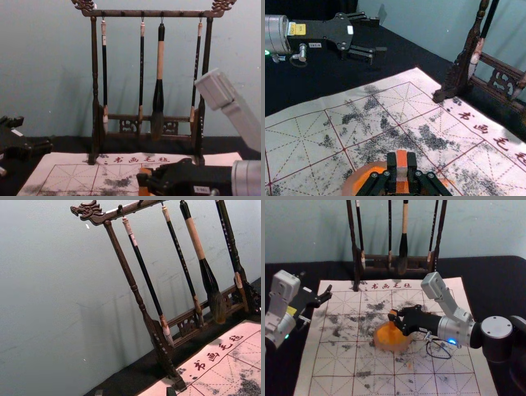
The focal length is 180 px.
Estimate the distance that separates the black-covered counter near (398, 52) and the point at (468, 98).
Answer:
255mm
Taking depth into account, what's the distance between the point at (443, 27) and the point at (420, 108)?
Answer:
267mm
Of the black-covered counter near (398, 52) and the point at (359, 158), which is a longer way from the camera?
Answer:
the black-covered counter near (398, 52)
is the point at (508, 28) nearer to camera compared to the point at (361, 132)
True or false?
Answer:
false
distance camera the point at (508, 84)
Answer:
294mm
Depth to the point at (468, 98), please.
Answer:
373mm
